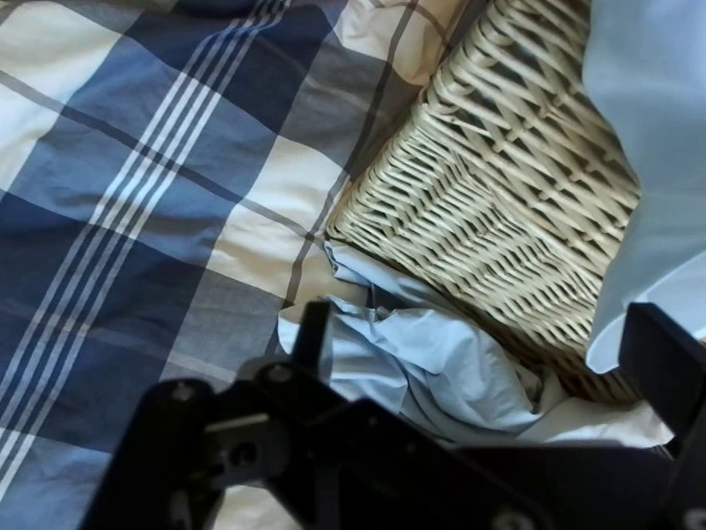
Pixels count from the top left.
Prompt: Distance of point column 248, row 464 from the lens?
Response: 11.6 centimeters.

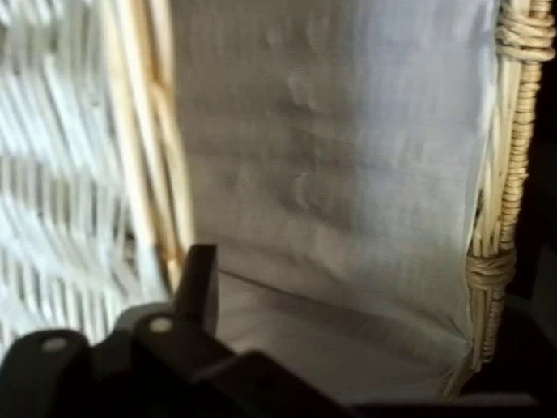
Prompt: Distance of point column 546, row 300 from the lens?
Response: 15.6 centimeters.

